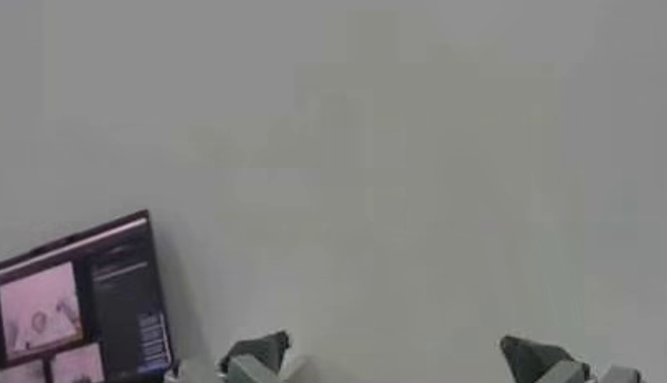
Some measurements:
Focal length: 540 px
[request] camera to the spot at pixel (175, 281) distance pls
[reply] approximately 0.814 meters
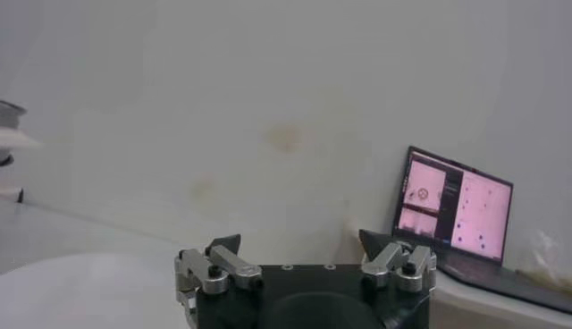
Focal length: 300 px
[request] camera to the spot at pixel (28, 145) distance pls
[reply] approximately 0.355 meters
